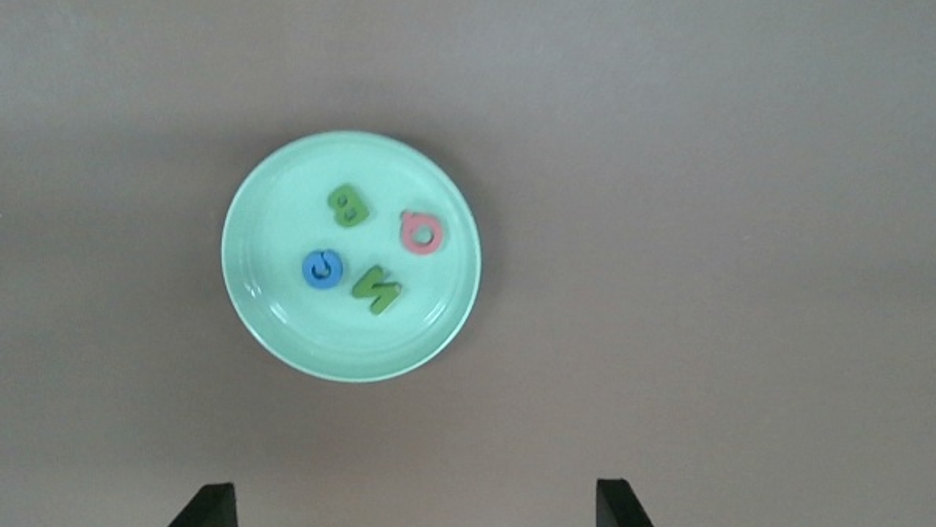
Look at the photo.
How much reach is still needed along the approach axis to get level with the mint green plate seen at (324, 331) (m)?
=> ~0.34 meters.
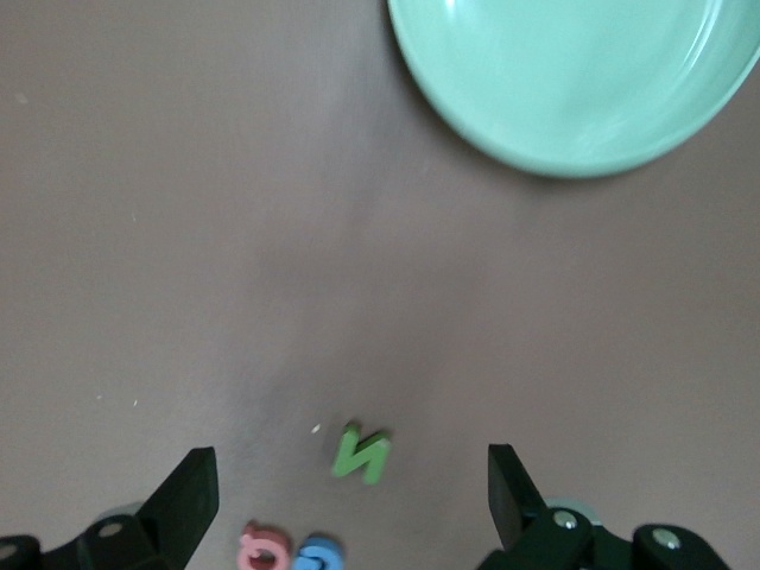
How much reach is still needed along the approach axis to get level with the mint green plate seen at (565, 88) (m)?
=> ~0.10 meters.
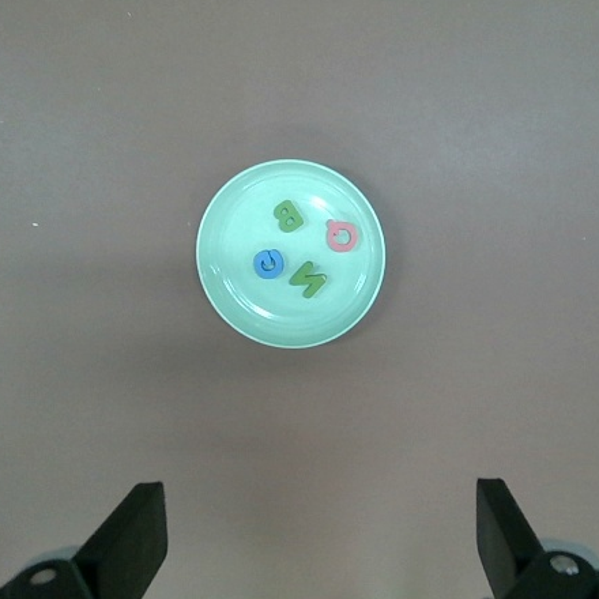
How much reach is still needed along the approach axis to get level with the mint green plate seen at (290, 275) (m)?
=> ~0.42 meters.
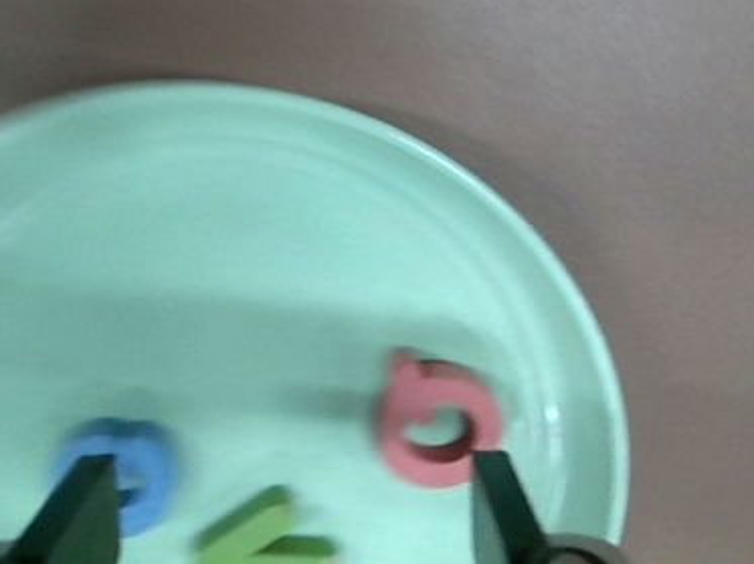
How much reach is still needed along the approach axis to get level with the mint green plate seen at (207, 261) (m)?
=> ~0.03 meters.
